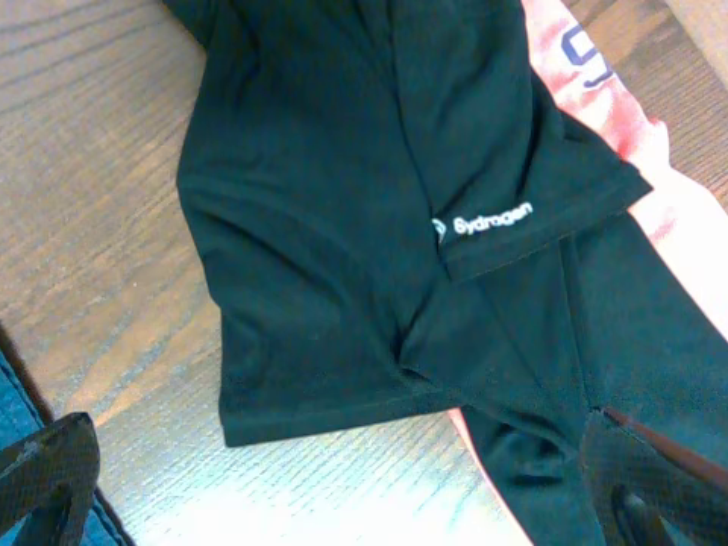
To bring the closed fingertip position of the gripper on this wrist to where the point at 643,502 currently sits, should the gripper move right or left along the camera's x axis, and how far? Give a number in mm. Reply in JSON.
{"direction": "right", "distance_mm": 47}

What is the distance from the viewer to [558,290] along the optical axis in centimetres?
31.8

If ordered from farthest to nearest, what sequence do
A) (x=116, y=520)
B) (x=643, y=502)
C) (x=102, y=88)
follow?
(x=102, y=88)
(x=116, y=520)
(x=643, y=502)

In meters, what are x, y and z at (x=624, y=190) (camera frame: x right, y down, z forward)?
(0.165, -0.053, 0.322)

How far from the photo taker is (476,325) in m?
0.307

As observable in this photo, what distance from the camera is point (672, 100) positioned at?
368 millimetres

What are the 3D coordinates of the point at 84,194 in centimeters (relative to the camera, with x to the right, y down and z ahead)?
(-17.4, -4.8, 29.4)

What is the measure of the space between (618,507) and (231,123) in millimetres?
286

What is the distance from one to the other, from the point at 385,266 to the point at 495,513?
6.77 inches

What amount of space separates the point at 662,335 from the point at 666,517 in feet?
1.011

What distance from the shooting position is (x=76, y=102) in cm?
29.8

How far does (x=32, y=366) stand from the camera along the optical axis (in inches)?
11.01

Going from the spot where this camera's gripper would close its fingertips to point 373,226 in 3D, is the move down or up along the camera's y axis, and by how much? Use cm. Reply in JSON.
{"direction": "up", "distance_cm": 6.3}

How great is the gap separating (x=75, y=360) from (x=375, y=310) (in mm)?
184

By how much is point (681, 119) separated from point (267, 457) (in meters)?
0.373

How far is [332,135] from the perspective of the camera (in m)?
0.308

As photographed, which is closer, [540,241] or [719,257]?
[540,241]

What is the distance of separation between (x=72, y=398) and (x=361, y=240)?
0.650 ft

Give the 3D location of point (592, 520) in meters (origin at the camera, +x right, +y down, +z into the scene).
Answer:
(0.144, 0.157, 0.318)

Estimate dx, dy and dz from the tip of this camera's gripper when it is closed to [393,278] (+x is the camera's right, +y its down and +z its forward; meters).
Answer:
(0.024, -0.031, 0.212)

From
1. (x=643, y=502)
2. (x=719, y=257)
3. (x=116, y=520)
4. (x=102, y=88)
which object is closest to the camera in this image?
(x=643, y=502)

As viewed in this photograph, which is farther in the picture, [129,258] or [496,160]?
[496,160]

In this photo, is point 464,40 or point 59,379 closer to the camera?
point 59,379

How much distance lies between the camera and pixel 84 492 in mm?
92

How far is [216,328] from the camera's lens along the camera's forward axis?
299mm

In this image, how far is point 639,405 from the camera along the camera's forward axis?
12.82 inches

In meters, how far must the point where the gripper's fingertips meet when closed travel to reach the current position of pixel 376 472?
0.231
